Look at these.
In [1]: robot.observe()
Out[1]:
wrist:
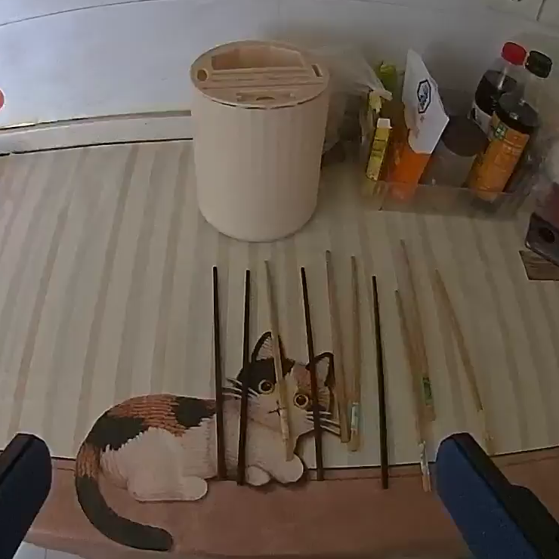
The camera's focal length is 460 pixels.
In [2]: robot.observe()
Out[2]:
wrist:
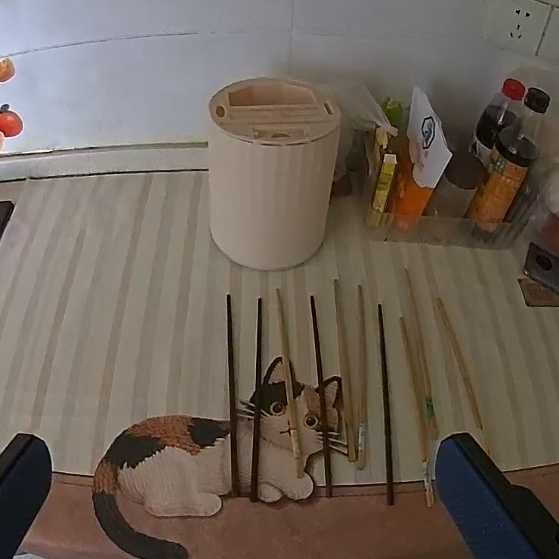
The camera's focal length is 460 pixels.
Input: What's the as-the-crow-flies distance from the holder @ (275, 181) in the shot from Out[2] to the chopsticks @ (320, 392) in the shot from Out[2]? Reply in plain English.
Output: Close to 219 mm.
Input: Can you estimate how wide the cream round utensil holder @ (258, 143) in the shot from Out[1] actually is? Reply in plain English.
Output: 130 mm or so.
